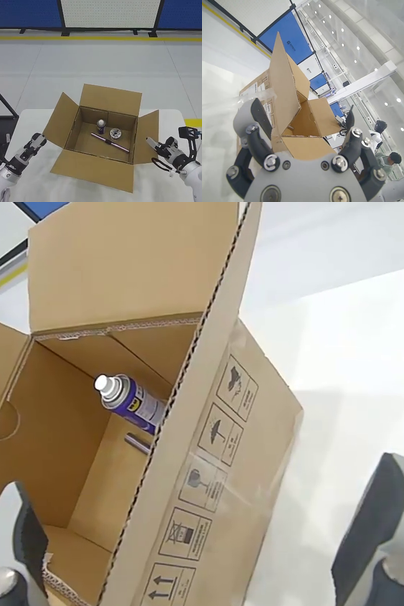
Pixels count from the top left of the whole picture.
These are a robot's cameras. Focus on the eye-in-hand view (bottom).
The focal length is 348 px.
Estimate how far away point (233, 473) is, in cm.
27.6
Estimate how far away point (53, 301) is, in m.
0.37
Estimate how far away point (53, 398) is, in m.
0.46
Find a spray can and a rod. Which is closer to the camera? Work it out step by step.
Spray can: at (128, 398), depth ~ 38.8 cm
Rod: at (137, 440), depth ~ 46.7 cm
Depths: 38.8 < 46.7
Closer: spray can
